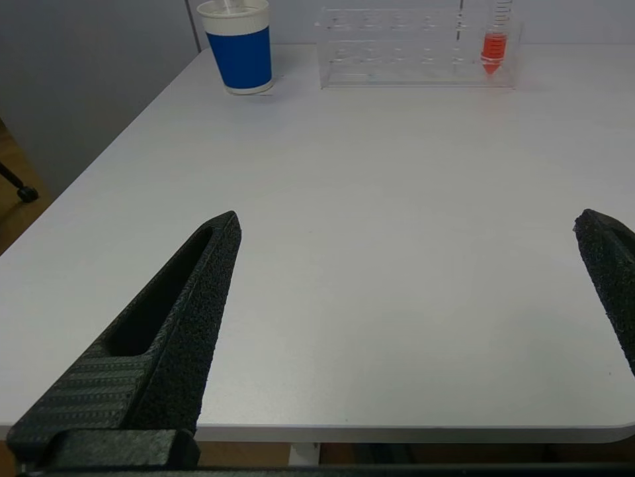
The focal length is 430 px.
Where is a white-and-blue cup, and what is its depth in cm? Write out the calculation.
Location: (241, 27)
Edges: (211, 48), (269, 45)
Apparent span = sqrt((269 - 211)**2 + (48 - 45)**2) = 58 px
Physical span ~ 6.4 cm
Distance = focal length * physical span / apparent span = 430 * 6.4 / 58 = 47.4 cm
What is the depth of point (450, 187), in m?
0.360
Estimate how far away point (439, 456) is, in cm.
21.8
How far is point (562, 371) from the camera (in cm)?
22.9
